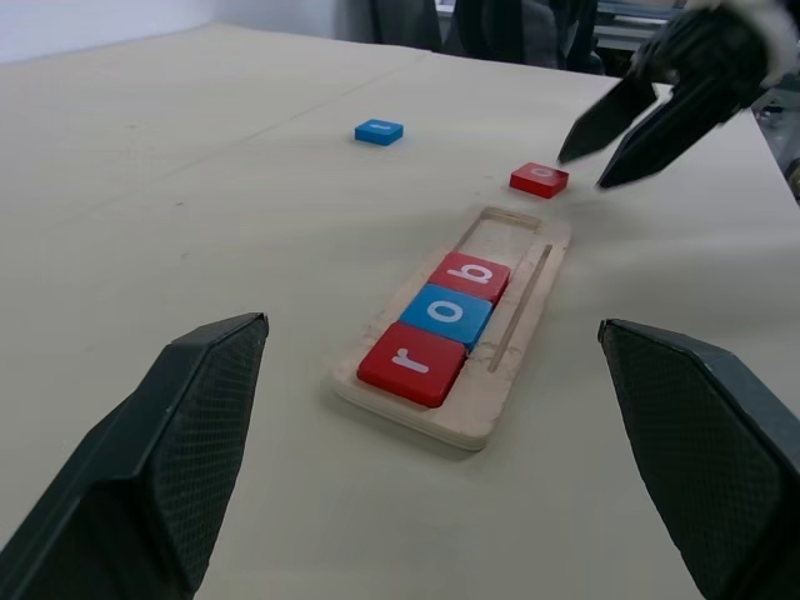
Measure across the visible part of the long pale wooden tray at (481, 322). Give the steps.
Physical span ~ 6.2 cm
Edges: (400, 288), (528, 342)
Span in the image = sqrt((528 - 400)**2 + (342 - 288)**2) = 139 px
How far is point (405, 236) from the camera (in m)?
0.287
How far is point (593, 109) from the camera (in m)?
0.336
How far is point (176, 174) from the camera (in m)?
0.341
